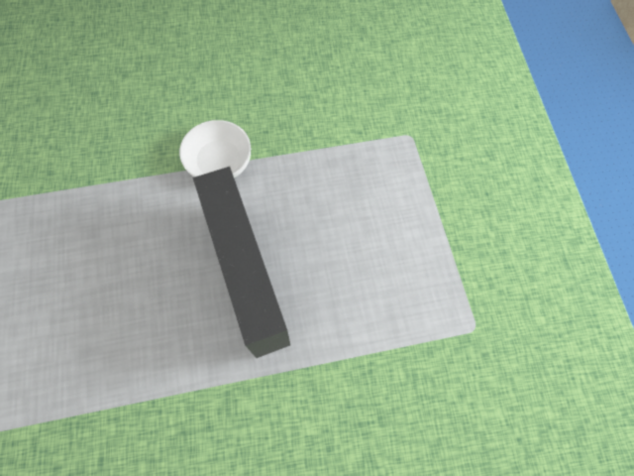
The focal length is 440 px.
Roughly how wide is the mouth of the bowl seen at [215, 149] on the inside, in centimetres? 8.5 cm
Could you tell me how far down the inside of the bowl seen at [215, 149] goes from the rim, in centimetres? 2.2 cm
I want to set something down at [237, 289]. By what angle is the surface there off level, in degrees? 0°
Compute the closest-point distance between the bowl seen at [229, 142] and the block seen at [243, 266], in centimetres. 3.0 cm
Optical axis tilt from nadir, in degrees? 22°
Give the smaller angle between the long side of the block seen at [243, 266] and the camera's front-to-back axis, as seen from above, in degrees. 24°
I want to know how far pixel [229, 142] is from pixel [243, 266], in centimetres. 22.7 cm
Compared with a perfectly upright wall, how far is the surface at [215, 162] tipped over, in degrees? 90°
